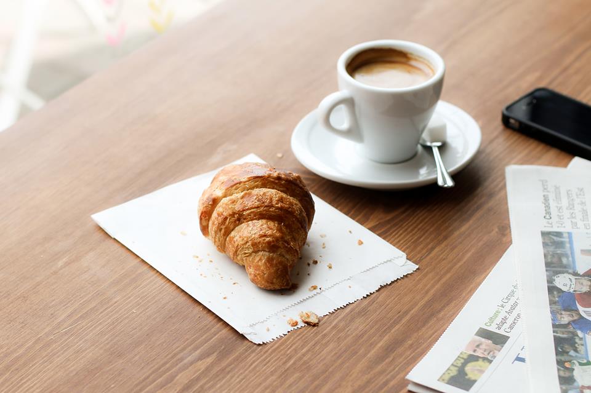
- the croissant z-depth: 67.8 centimeters
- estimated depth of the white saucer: 76.9 centimeters
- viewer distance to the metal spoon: 78.6 centimeters
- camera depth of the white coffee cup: 74.1 centimeters
